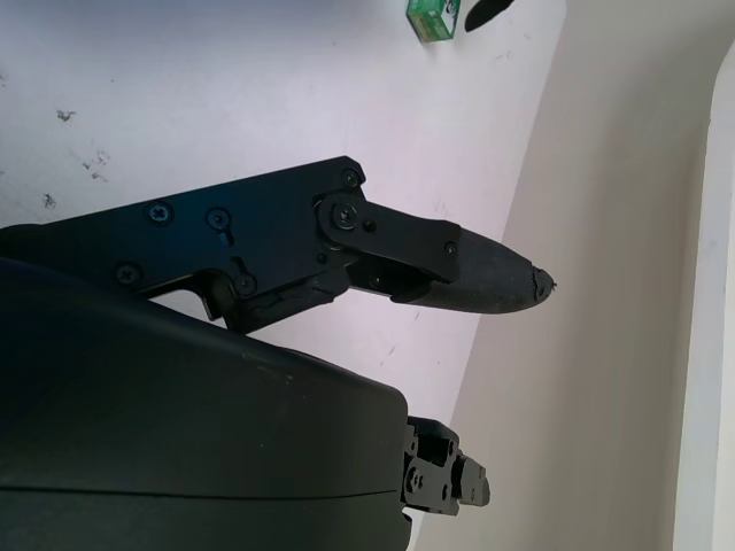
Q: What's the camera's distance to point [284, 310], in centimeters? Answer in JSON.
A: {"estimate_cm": 8.3}
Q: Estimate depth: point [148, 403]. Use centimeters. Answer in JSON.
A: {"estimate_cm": 5.5}
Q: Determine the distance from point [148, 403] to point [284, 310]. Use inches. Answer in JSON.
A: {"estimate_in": 1.2}
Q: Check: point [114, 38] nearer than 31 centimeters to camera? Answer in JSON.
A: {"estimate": true}
